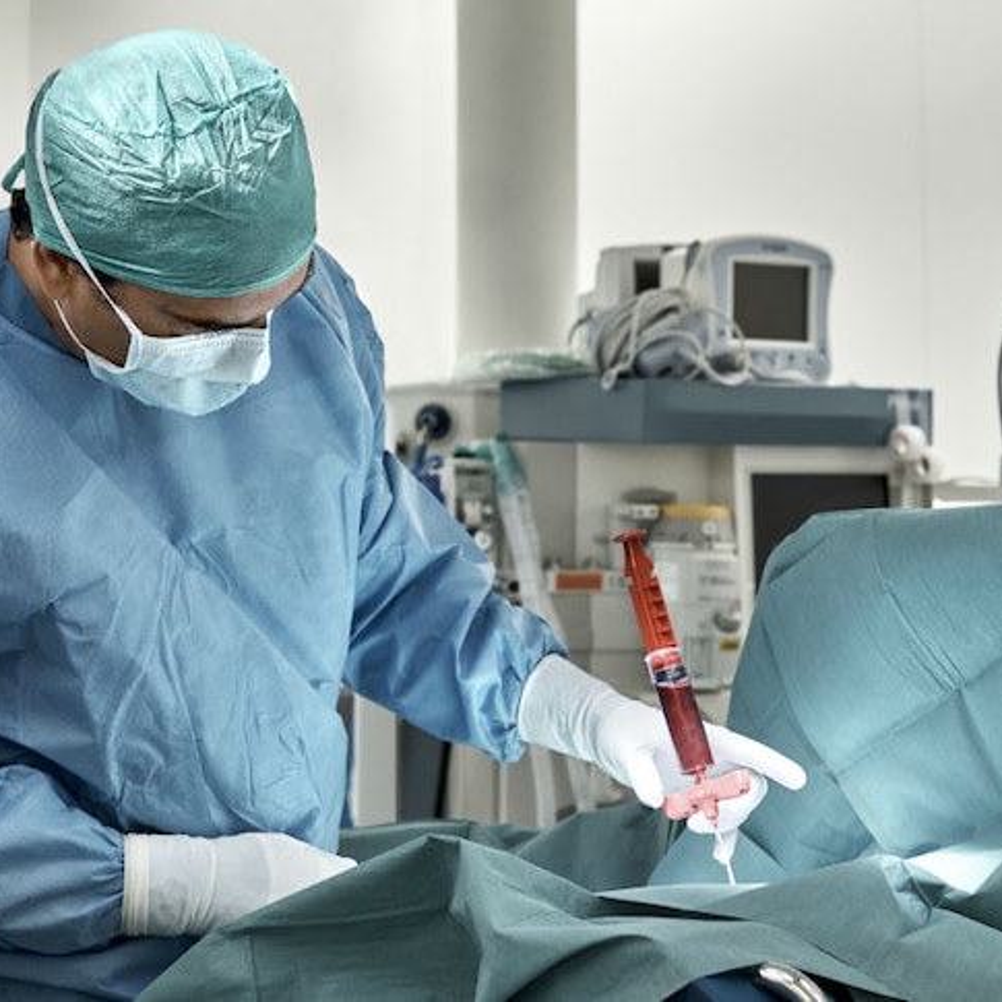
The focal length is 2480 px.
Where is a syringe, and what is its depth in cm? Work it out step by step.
Position in the image: (676, 693)
Endpoints: (629, 529), (715, 821)
Apparent span = sqrt((715 - 629)^2 + (821 - 529)^2) = 304 px
Physical span ≈ 20.4 cm
Distance = focal length * physical span / apparent span = 2480 * 20.4 / 304 = 166.4 cm
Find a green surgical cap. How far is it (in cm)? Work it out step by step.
Position in the image: (174, 166)
Endpoints: (34, 106), (315, 226)
Apparent span = sqrt((315 - 34)^2 + (226 - 106)^2) = 306 px
Physical span ≈ 20.1 cm
Distance = focal length * physical span / apparent span = 2480 * 20.1 / 306 = 162.9 cm
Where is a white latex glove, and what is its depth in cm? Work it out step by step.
Position in the image: (639, 742)
Endpoints: (521, 695), (798, 788)
Apparent span = sqrt((798 - 521)^2 + (788 - 695)^2) = 292 px
Physical span ≈ 21.0 cm
Distance = focal length * physical span / apparent span = 2480 * 21.0 / 292 = 178.4 cm
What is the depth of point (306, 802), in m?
1.74
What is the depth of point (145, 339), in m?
1.65
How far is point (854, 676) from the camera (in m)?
1.71
